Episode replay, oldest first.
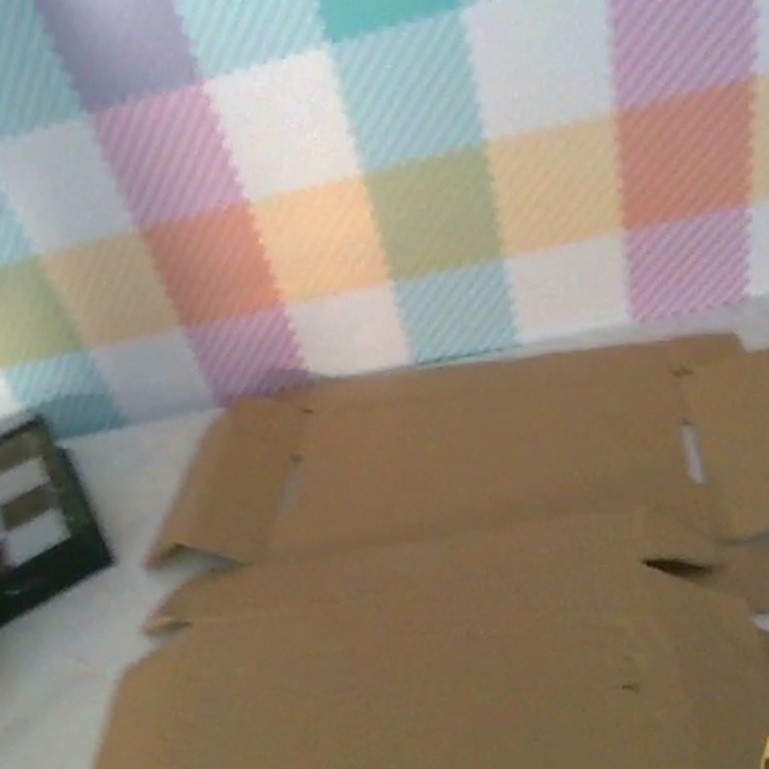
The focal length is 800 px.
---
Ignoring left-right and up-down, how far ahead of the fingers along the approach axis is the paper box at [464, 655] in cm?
27.5 centimeters.
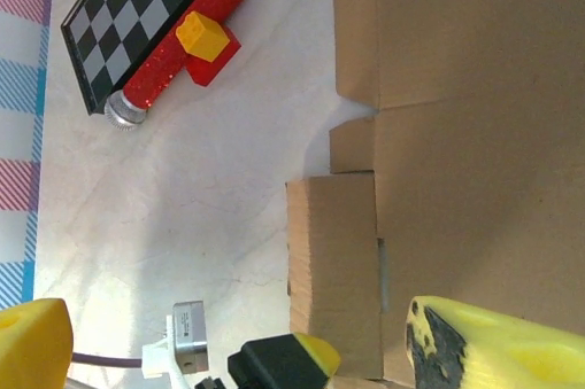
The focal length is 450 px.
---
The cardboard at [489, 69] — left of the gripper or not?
No.
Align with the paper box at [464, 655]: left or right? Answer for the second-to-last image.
Right.
